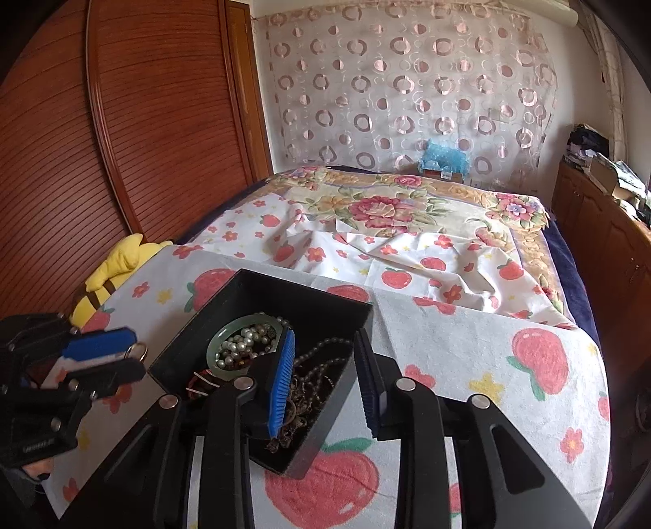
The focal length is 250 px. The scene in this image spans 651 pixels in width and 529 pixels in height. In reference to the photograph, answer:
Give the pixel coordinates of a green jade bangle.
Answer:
[224,332]

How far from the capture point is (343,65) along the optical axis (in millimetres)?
1389

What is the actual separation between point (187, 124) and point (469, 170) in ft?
6.017

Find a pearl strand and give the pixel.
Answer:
[240,346]

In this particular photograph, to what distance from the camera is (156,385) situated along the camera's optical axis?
191mm

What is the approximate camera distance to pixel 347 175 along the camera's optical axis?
49.84 inches

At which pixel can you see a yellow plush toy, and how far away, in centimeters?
(122, 260), 48.0 centimeters

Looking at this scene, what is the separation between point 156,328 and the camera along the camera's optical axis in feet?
0.820

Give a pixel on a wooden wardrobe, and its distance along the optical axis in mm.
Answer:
[162,101], 639 mm

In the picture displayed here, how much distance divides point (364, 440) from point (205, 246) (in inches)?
28.29

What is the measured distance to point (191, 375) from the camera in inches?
7.21

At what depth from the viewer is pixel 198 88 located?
75.7 centimetres

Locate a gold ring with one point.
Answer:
(138, 350)

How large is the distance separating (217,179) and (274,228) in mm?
448

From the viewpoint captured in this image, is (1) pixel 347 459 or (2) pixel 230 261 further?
(2) pixel 230 261

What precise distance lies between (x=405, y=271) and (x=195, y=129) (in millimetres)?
1004

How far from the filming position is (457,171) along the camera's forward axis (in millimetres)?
1510

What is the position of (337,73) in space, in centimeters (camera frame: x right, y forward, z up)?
(10.3, 144.4, 152.4)

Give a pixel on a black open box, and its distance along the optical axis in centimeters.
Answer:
(302, 304), 20.2 centimeters

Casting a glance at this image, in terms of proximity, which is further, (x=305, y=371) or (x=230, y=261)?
(x=230, y=261)

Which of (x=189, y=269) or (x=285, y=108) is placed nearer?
(x=189, y=269)

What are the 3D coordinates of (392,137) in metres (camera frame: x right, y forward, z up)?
(0.522, 1.658, 1.045)

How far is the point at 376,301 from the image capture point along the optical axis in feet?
0.823
